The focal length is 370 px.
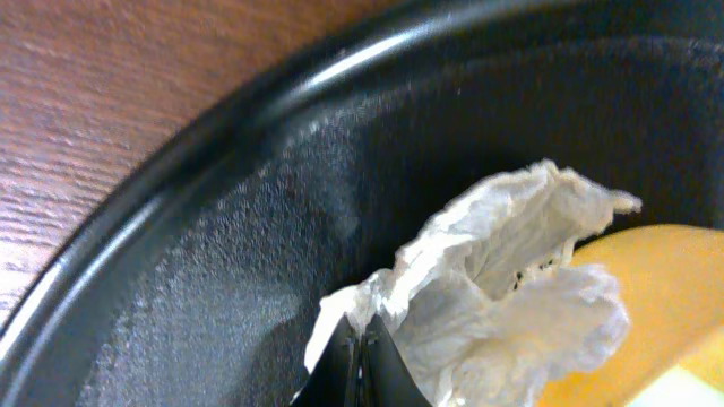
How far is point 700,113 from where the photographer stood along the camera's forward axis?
10.8 cm

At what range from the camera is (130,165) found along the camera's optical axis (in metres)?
0.088

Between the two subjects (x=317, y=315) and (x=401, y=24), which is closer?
(x=401, y=24)

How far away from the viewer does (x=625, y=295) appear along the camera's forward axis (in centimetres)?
9.4

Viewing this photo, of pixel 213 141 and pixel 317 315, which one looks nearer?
pixel 213 141

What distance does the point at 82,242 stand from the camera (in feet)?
0.295

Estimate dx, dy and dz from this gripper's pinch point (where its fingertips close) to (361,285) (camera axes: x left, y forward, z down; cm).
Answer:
(0.0, 1.0, -1.0)

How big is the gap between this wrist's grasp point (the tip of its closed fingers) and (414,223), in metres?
0.033

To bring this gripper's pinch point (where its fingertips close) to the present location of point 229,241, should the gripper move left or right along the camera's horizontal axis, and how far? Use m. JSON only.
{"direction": "left", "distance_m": 0.034}

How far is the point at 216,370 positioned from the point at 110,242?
47mm

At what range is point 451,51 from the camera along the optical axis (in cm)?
8.7

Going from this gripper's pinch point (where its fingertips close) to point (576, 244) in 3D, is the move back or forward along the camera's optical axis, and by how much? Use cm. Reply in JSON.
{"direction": "forward", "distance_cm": 1.8}

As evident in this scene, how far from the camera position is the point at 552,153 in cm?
10.2

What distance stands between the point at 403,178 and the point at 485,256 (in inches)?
1.28

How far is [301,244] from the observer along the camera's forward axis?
99 millimetres

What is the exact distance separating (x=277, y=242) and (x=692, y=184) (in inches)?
5.13

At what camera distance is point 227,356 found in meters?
0.106

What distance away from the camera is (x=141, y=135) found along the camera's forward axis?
86 millimetres

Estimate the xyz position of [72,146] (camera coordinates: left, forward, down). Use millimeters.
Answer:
(67, 84, -13)

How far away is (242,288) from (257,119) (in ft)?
0.150

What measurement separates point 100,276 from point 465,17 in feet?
0.361

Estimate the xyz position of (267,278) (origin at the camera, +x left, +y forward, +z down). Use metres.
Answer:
(0.026, 0.100, 0.020)

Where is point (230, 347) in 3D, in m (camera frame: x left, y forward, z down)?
(0.038, 0.105, 0.041)

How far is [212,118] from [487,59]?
6.8cm
